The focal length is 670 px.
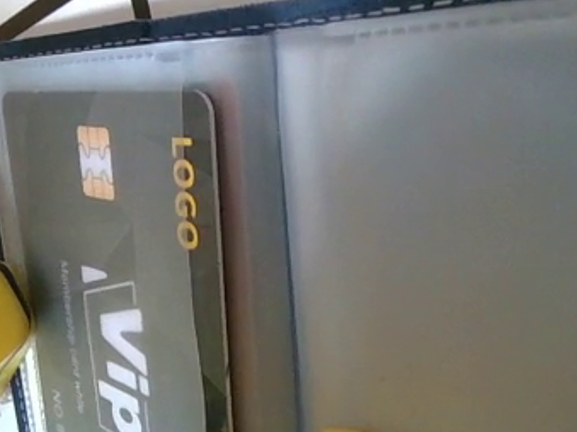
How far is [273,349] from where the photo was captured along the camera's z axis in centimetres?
8.8

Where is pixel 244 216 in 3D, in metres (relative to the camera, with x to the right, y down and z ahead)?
(-0.006, 0.000, 0.084)

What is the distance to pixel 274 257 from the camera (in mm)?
87

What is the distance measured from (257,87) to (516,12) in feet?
0.099

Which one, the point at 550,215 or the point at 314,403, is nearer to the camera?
the point at 550,215

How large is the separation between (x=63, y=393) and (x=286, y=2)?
0.263 feet

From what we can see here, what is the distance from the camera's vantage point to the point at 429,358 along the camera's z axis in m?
0.079

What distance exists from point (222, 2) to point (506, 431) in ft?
0.220

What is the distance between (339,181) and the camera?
80mm

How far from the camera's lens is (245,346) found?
0.088m

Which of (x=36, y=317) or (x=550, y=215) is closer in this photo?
(x=550, y=215)

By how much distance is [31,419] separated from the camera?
0.452 feet

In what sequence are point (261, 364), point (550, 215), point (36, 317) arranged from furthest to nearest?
point (36, 317), point (261, 364), point (550, 215)

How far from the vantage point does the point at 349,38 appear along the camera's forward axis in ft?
0.252

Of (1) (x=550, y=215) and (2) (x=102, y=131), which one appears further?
(2) (x=102, y=131)

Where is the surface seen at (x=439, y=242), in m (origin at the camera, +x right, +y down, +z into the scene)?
(0.017, 0.003, 0.075)

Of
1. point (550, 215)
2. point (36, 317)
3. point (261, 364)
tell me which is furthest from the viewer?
point (36, 317)

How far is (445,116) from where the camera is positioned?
72mm

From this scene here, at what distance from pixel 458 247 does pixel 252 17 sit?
0.136ft

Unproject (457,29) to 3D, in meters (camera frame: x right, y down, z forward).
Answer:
(0.017, -0.019, 0.070)

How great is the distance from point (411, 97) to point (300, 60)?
1.5cm

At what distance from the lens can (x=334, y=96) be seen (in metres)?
0.078
